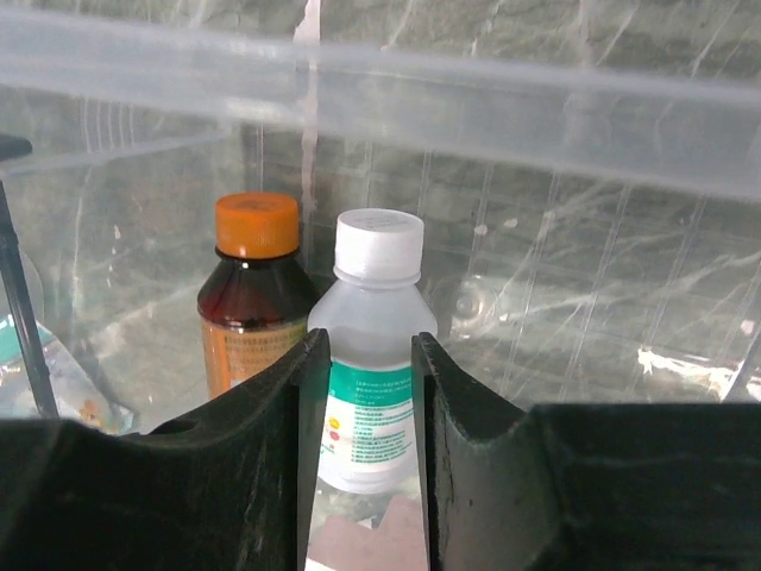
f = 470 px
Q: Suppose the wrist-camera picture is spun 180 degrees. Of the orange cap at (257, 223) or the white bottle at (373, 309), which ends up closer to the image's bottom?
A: the orange cap
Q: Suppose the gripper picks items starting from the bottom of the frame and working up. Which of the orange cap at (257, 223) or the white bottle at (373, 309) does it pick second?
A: the orange cap
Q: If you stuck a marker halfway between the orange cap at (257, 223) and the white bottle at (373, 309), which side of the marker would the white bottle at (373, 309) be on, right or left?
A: right
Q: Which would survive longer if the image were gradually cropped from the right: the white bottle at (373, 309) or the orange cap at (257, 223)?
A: the orange cap
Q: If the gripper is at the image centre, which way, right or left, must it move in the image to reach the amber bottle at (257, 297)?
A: left
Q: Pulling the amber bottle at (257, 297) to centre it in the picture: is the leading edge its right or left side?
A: right
